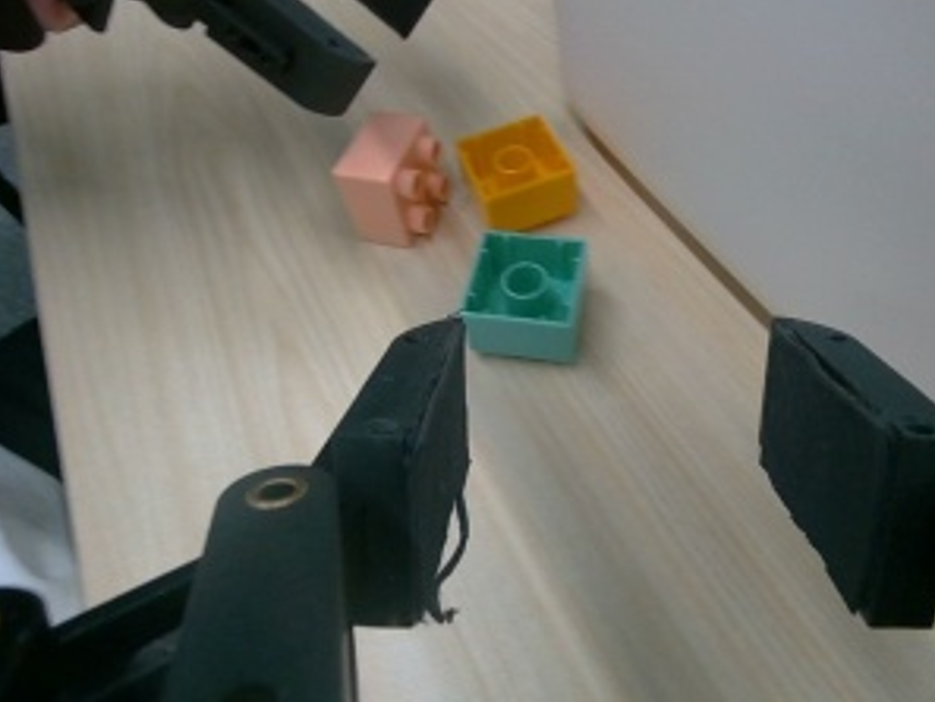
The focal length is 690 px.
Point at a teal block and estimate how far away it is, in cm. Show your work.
Position in the image: (521, 303)
Endpoints: (517, 354), (530, 235)
Size in pixels = sqrt((530 - 517)^2 + (354 - 235)^2) = 120 px
Real size: about 3.5 cm
Distance = focal length * real size / size in pixels = 690 * 3.5 / 120 = 20.1 cm
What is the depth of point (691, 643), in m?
0.16
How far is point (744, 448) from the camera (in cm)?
18.4
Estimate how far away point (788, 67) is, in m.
0.14
